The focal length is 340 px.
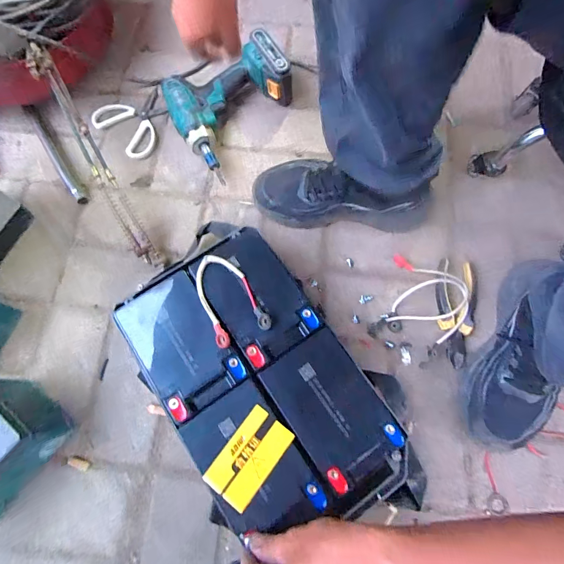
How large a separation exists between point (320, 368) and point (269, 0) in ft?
2.390

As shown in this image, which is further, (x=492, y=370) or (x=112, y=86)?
(x=112, y=86)

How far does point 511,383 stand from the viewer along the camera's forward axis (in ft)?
1.333

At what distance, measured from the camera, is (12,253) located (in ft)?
1.682

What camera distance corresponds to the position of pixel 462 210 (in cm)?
53.1

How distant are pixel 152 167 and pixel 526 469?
0.720m

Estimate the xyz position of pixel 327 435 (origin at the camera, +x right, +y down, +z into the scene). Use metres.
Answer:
(0.048, 0.161, 0.352)

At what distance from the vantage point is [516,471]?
454 mm

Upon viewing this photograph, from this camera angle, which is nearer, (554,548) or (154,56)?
(554,548)

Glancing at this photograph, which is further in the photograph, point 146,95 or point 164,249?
point 146,95

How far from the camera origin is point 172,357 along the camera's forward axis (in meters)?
0.374

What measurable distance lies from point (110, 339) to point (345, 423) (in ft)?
1.120

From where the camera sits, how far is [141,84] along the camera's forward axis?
60.8 cm

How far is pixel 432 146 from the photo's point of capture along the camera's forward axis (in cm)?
39.6

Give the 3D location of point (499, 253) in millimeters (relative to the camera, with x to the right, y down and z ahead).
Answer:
(337, -44, 521)

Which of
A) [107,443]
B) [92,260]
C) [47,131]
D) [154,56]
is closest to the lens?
[107,443]

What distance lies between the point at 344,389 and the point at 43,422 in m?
0.348

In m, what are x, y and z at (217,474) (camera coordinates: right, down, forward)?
(-0.066, 0.197, 0.343)

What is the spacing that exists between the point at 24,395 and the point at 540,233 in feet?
2.485

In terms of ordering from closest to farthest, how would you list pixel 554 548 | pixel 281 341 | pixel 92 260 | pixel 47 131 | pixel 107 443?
pixel 554 548, pixel 281 341, pixel 107 443, pixel 92 260, pixel 47 131

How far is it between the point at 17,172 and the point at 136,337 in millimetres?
414

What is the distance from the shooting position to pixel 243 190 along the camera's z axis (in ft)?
1.806

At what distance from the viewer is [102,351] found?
47.8 centimetres
